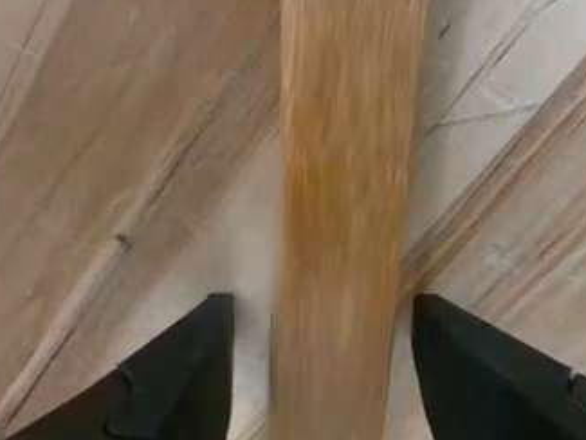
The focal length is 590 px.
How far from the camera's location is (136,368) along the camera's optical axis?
73 mm

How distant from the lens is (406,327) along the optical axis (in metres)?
0.110

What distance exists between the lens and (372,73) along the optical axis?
0.297 feet

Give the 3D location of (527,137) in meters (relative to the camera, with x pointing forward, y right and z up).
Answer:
(0.098, 0.039, 0.014)

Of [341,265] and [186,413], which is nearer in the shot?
[186,413]

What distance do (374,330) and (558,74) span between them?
0.167 feet

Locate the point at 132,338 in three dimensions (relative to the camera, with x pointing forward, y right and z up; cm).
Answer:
(12.1, -3.4, -2.5)

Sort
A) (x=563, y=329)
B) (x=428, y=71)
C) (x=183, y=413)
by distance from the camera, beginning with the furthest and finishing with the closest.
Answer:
1. (x=563, y=329)
2. (x=428, y=71)
3. (x=183, y=413)

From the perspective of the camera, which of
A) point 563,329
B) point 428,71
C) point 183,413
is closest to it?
point 183,413

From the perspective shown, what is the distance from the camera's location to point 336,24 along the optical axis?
3.51 inches

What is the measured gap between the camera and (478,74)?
94mm

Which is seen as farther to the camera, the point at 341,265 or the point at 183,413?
the point at 341,265

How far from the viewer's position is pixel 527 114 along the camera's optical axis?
9.6 cm

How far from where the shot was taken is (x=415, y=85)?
0.091 meters

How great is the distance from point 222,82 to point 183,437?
0.058 metres

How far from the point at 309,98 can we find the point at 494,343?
4.6 centimetres

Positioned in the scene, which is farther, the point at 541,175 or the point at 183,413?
the point at 541,175

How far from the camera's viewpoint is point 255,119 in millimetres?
102

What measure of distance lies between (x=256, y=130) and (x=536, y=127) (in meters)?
0.047

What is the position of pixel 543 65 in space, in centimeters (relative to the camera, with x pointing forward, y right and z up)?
(9.3, 3.9, 2.4)

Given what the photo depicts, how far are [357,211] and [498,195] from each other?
0.026m

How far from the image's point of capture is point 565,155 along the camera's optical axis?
0.328 ft

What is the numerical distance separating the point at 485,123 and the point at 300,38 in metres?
0.034
